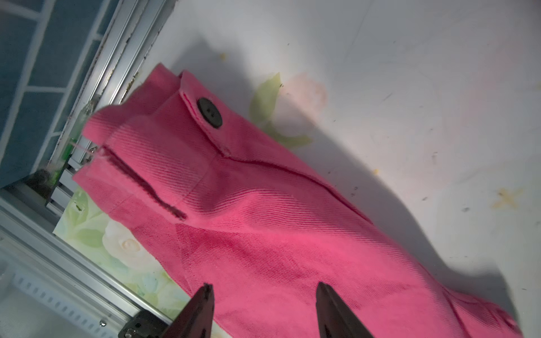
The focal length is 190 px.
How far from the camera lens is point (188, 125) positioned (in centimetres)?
11.9

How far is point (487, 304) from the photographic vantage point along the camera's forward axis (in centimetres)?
18.2

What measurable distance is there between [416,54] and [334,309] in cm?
16.8

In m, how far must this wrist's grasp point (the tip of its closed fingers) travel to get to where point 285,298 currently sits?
0.112

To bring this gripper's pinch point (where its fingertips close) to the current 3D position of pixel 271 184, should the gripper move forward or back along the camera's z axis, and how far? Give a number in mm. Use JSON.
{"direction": "forward", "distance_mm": 27}

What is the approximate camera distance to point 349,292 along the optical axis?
0.173 meters

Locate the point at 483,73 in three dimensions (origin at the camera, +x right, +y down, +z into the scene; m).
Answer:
(0.158, -0.072, 0.136)

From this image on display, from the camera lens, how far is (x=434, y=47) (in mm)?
134

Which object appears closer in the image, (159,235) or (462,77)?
(462,77)

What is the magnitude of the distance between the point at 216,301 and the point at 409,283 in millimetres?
179

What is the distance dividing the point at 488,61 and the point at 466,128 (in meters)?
0.043

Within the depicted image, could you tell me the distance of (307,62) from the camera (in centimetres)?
14.5

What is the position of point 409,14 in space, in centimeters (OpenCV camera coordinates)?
(9.9, -10.6, 13.0)

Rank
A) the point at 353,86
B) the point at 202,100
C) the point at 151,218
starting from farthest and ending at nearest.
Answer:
1. the point at 151,218
2. the point at 353,86
3. the point at 202,100

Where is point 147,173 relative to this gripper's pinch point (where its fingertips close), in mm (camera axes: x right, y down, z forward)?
(-61, -54, 3)

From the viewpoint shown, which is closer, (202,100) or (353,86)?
(202,100)

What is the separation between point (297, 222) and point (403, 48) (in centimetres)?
14.0

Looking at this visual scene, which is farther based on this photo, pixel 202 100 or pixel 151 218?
pixel 151 218

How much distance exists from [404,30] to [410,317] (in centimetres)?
21.8

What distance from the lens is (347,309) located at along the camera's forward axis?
0.073 m

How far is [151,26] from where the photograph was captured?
160 mm

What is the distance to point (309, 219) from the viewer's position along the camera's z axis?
12.4 centimetres

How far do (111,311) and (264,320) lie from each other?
0.234m

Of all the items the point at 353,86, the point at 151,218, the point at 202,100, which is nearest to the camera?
the point at 202,100

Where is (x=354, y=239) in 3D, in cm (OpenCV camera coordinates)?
(6.4, 4.0, 13.5)

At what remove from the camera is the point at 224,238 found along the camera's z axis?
174 mm

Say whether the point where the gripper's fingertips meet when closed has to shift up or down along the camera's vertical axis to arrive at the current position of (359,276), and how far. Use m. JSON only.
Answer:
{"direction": "down", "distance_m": 0.028}
